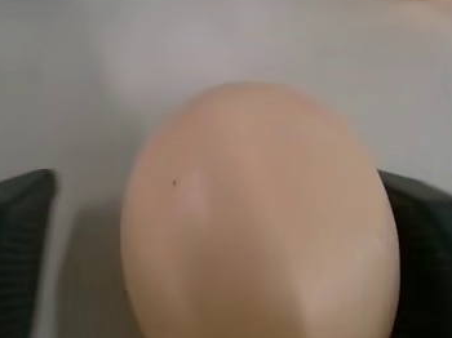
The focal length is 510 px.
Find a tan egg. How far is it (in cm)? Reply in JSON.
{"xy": [261, 262], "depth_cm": 6.5}
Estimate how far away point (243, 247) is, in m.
0.07
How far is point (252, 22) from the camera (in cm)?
13.1
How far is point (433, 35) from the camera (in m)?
0.12
